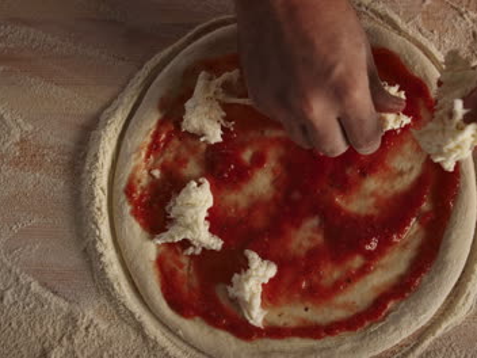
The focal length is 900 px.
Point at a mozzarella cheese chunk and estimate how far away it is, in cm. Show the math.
Pixel: (453, 113)
Edges: (450, 170), (469, 63)
Size in pixels = sqrt((469 - 450)**2 + (170 - 63)**2) = 109 px
Physical size ~ 7.7 cm
Distance = focal length * physical size / size in pixels = 900 * 7.7 / 109 = 63.6 cm
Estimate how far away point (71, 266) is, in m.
0.773
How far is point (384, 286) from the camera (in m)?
0.742
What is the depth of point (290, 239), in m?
0.745
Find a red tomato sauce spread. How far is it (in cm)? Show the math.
Pixel: (287, 212)
Edges: (133, 214), (450, 206)
Size in pixels = sqrt((450 - 133)**2 + (214 - 206)**2) = 317 px
Physical size ~ 26.4 cm
Distance = focal length * physical size / size in pixels = 900 * 26.4 / 317 = 75.0 cm
